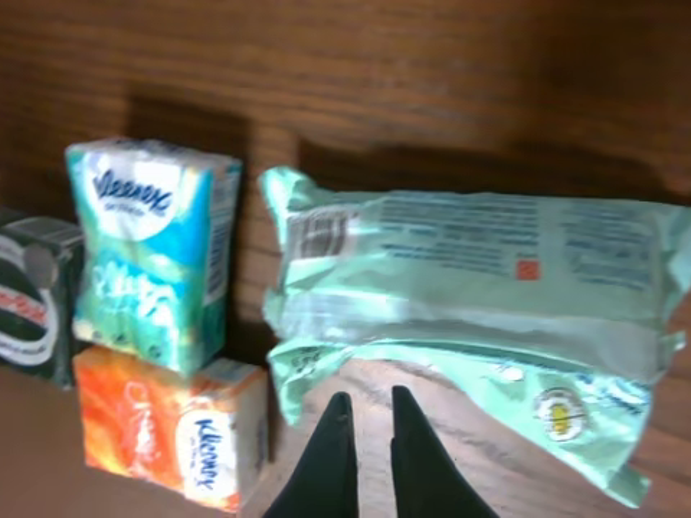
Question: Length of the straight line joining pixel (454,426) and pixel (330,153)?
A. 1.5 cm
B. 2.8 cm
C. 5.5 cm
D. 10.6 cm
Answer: D

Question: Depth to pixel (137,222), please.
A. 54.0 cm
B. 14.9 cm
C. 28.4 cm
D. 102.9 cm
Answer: B

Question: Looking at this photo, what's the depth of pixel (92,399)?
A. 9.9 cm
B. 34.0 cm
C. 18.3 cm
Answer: C

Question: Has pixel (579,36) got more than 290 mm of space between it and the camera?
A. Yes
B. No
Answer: B

